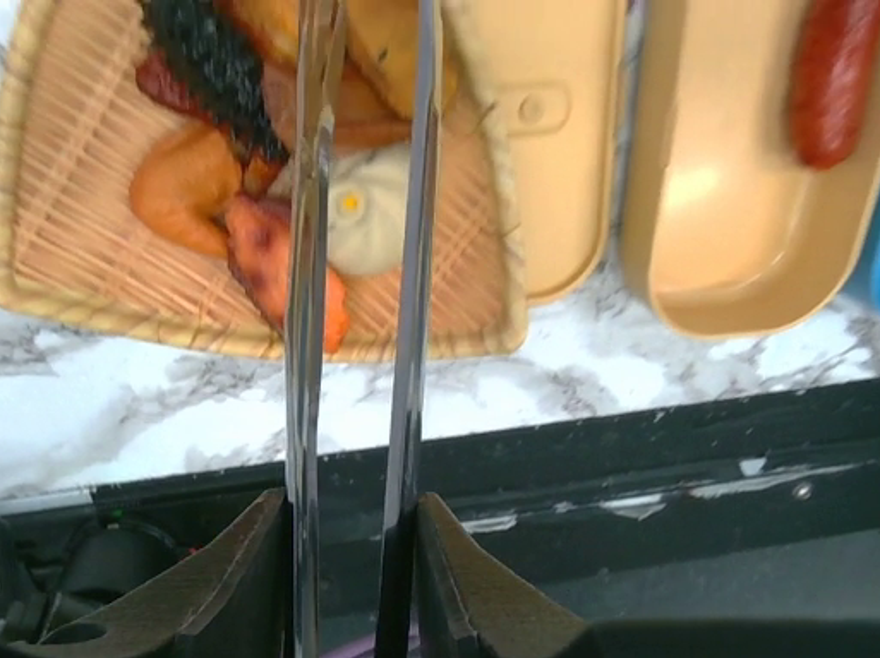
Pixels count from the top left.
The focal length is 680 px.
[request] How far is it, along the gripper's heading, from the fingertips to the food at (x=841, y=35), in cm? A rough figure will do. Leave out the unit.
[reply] 22
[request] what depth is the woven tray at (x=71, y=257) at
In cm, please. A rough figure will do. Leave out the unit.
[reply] 29
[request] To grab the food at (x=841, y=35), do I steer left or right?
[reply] right
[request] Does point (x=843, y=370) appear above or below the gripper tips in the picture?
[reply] above
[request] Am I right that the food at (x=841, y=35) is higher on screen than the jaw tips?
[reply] yes
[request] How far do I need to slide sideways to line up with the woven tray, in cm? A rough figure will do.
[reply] 13 left
